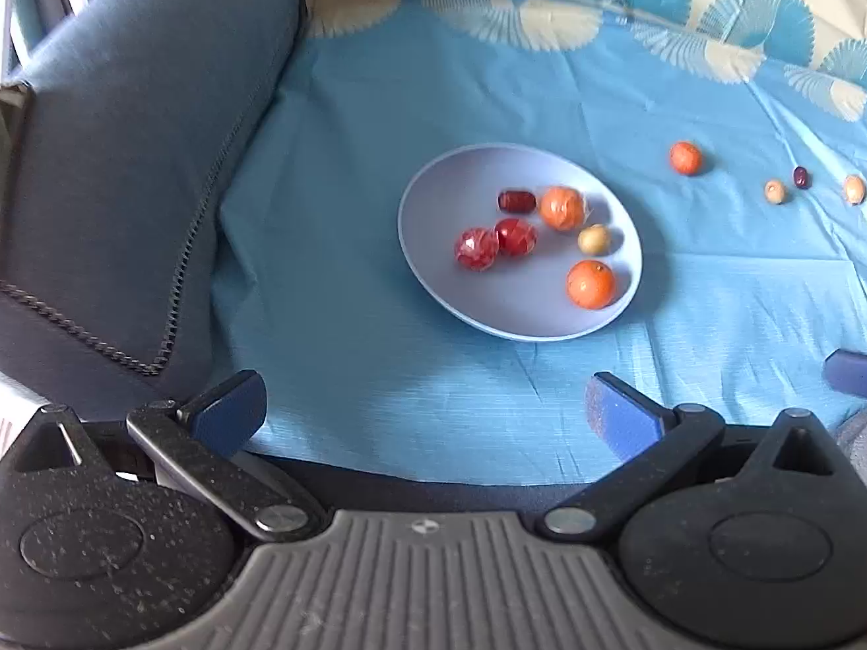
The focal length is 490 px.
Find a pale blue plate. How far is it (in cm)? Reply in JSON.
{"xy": [444, 292], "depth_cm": 34.6}
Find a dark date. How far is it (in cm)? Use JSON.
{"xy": [802, 177], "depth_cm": 48.0}
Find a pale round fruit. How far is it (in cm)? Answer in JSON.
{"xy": [596, 239], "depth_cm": 38.3}
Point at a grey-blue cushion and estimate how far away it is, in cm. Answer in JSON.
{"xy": [134, 134], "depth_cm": 27.1}
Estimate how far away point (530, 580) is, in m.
0.05
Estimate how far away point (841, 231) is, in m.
0.44
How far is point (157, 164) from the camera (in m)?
0.29
